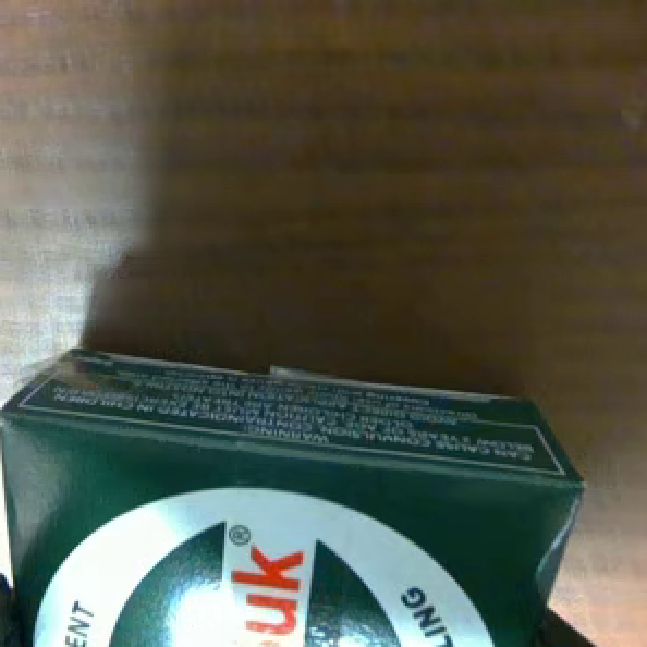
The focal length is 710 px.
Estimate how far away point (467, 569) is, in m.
0.073
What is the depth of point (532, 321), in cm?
9.2
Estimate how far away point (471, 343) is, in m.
0.094
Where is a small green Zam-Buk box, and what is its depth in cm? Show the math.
Pixel: (288, 534)
Endpoints: (14, 567), (556, 567)
Apparent span = 556 - 14 = 542 px
True span ≈ 5.9 cm
Distance from the camera = focal length * true span / apparent span = 710 * 5.9 / 542 = 7.7 cm
